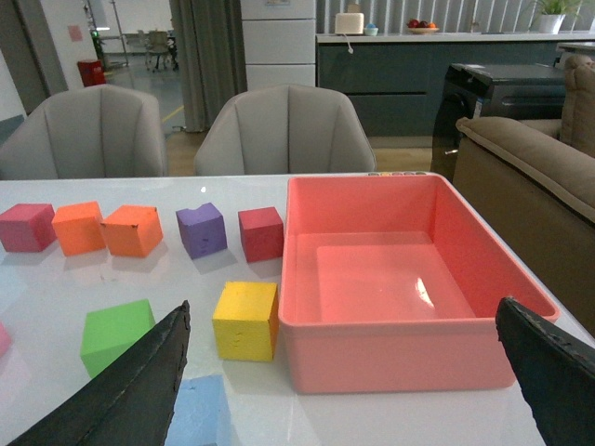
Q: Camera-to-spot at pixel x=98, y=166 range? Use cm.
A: 109.2 centimeters
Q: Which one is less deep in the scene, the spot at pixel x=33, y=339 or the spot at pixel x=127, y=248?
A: the spot at pixel x=33, y=339
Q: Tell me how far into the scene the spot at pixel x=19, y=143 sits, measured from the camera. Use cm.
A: 102.1 centimeters
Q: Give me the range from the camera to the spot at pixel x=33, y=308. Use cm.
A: 49.2 centimeters
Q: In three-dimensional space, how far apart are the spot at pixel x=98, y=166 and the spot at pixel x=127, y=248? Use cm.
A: 64.2 centimeters
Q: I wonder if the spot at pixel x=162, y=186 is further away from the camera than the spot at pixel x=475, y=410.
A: yes
